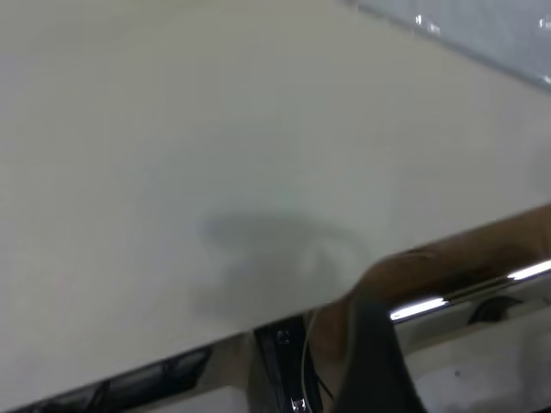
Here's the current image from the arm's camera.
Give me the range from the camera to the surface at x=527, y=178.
That's 0.514 metres.

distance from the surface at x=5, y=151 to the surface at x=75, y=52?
0.116 metres

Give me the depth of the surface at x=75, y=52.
It's about 0.508 metres away.

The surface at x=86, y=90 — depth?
Maybe 0.508 metres.

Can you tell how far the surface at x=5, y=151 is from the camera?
Roughly 0.508 metres from the viewpoint.

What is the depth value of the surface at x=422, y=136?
It's roughly 0.514 metres from the lens.

